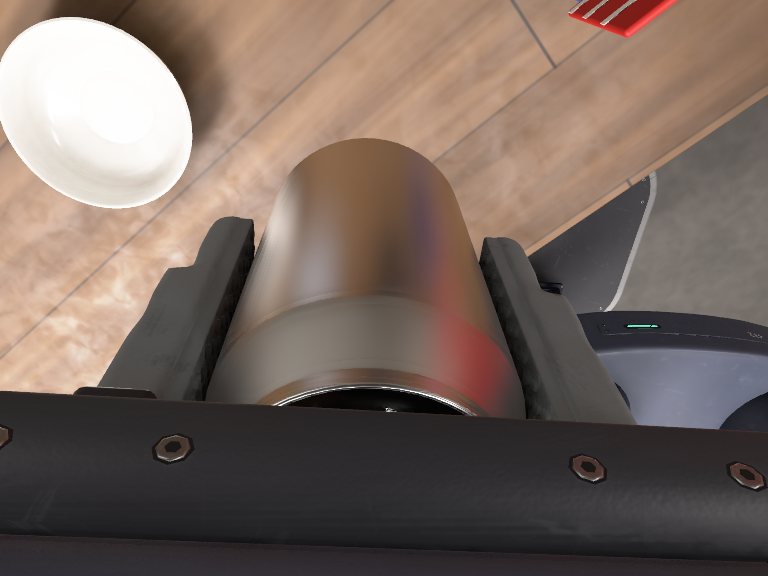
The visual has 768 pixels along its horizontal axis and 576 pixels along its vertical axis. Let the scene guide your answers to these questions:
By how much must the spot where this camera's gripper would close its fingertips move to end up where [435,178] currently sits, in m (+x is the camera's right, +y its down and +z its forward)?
(0.019, -0.023, 0.003)

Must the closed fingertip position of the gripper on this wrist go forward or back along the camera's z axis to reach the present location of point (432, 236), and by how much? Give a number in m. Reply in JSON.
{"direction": "back", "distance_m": 0.038}

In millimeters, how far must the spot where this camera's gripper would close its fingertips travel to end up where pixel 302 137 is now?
390

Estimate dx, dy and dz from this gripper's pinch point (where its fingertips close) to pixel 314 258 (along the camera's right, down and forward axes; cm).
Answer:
(-0.9, 0.2, -5.1)

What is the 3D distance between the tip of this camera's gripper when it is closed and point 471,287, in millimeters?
53

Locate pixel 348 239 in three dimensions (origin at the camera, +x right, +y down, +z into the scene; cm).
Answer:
(-0.7, -1.0, 11.6)

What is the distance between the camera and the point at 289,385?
0.090 meters

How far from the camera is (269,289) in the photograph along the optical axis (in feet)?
0.362

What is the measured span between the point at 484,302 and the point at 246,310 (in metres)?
0.047

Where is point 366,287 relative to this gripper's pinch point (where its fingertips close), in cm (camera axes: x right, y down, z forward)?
(0.2, 0.8, -6.4)

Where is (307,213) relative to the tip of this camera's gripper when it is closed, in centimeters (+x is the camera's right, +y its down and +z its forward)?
(-1.3, -0.9, -2.9)

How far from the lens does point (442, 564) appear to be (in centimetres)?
5.9

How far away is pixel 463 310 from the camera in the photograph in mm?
104

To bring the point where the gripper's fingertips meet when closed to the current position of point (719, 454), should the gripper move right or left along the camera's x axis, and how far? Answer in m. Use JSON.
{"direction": "right", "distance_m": 0.049}

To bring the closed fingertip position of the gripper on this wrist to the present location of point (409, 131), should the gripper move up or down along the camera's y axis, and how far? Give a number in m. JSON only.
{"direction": "up", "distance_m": 0.132}

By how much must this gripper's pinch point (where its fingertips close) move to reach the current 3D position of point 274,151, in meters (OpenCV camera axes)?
(-0.095, -0.116, 0.368)

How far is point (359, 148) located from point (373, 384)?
3.83 inches

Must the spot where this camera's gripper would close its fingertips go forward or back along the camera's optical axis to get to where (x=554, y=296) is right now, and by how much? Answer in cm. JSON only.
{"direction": "back", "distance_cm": 2.9}

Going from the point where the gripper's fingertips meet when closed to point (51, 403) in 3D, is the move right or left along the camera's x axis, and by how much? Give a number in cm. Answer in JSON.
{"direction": "left", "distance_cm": 3.7}
